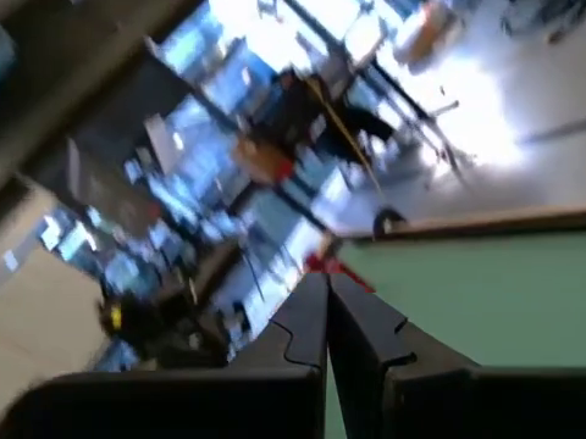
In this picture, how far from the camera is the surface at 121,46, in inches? 129.5 inches
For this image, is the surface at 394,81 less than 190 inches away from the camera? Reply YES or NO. YES
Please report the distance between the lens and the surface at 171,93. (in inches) 138.1 inches
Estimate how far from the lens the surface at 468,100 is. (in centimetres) 299.7 centimetres
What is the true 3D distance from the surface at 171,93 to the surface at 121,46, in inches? 20.7 inches
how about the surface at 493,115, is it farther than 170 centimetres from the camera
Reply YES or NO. YES
